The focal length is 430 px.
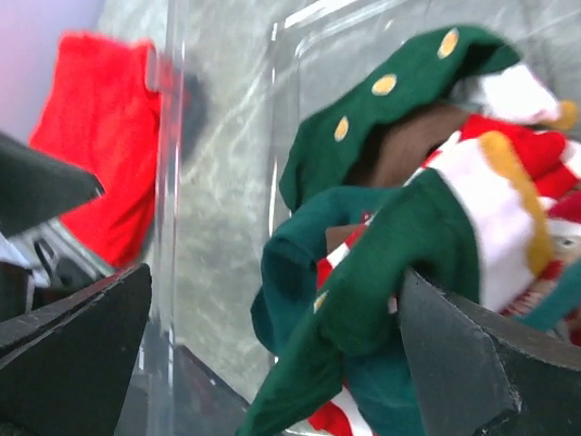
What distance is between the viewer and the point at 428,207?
0.467 feet

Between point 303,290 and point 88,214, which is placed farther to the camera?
point 88,214

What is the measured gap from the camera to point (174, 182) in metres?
0.45

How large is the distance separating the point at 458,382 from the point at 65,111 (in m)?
0.57

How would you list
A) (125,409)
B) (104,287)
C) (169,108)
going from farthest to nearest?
(125,409) > (169,108) > (104,287)

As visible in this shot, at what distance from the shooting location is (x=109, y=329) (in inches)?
4.51

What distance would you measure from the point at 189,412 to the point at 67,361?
321 mm

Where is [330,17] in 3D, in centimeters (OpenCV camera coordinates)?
(3.5, -17.2, 36.9)

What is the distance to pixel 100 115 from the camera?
1.581ft

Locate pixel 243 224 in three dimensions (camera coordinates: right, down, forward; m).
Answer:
(-0.042, 0.006, 0.384)

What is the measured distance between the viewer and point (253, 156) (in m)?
0.39

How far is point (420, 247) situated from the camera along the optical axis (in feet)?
0.45

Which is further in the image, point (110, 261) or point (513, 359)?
point (110, 261)

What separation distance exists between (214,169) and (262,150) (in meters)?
0.06

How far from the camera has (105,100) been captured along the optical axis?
482 mm

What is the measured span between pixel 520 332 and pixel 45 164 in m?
0.20

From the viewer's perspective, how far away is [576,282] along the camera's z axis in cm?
16.0

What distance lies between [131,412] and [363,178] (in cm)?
32.8

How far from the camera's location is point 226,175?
408mm

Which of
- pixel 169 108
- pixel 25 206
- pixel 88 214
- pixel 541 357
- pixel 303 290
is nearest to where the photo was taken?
pixel 541 357

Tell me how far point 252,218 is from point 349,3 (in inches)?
7.85

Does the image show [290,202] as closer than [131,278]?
No

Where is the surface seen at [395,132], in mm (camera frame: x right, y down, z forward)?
(66, -54, 270)
